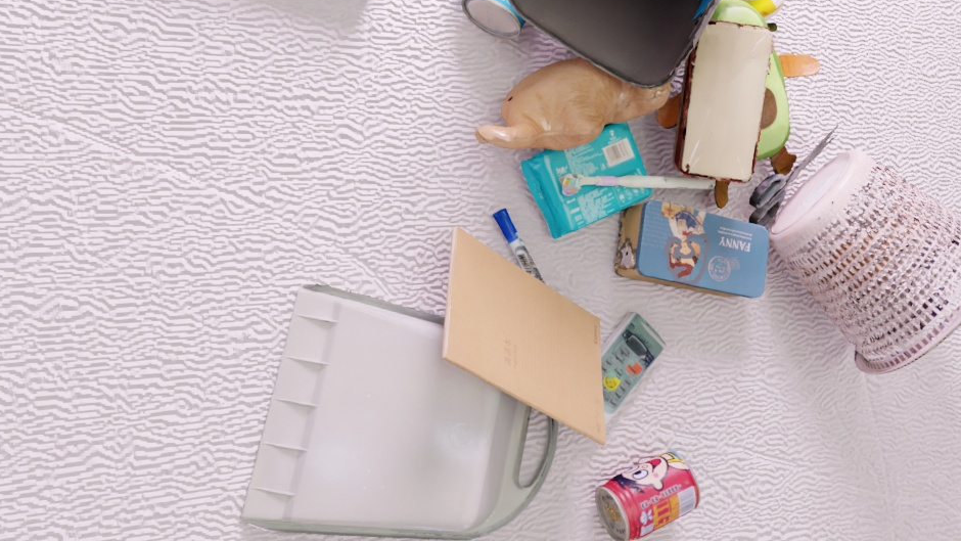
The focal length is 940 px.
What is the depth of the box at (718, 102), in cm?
100.3
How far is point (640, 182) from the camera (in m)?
0.992
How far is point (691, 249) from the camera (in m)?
1.026
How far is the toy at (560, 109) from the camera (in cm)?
96.6
